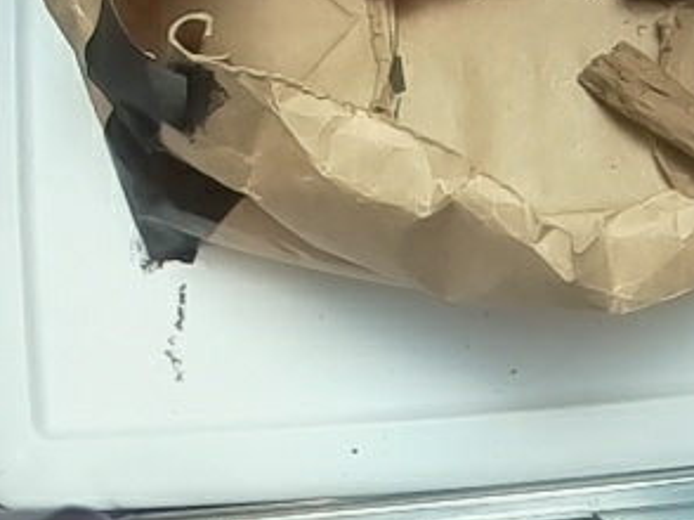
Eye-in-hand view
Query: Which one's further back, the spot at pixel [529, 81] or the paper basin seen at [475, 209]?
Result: My answer is the spot at pixel [529, 81].
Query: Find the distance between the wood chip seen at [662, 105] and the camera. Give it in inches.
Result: Close to 10.9 in.
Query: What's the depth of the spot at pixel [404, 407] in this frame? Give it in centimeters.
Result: I'd estimate 29.4 cm.
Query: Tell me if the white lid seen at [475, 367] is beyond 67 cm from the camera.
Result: No.
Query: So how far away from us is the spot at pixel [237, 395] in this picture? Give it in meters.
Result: 0.301 m.
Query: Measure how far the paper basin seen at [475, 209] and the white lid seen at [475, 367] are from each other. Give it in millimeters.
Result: Best guess: 120 mm.
